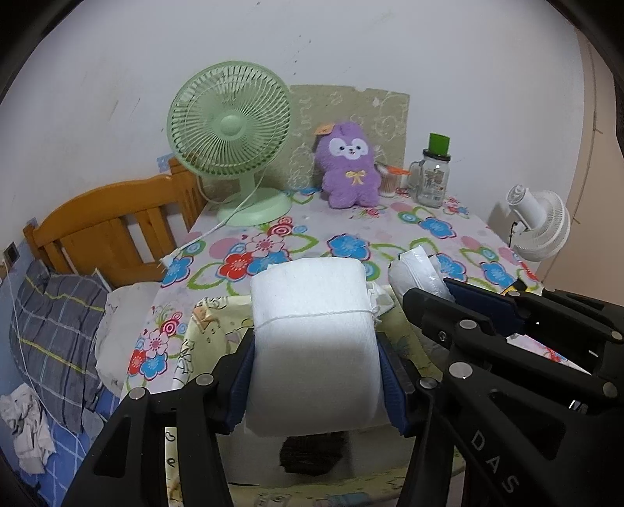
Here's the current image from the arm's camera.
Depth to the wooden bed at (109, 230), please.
0.554 meters

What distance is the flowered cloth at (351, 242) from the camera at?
0.421 meters

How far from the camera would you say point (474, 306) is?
0.104 meters

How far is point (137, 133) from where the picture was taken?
0.429 meters

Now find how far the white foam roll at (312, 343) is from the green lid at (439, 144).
0.566 meters

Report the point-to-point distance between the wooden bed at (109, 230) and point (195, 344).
0.719 meters

